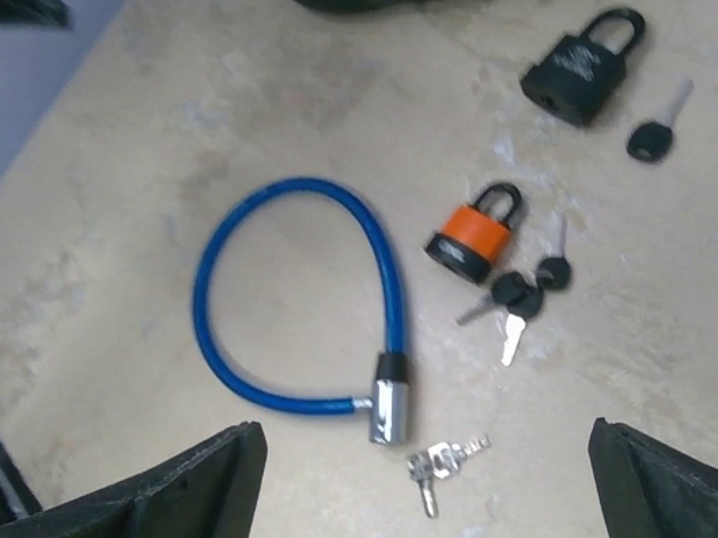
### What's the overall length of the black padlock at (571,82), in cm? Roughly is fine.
I'd guess 9 cm.

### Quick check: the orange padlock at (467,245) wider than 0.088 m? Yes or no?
no

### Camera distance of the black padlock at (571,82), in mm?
390 mm from the camera.

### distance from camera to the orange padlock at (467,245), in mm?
Roughly 392 mm from the viewpoint.

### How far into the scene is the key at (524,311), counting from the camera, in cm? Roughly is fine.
Estimated at 38 cm.

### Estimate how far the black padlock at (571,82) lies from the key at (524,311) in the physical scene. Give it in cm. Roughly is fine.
They're about 16 cm apart.

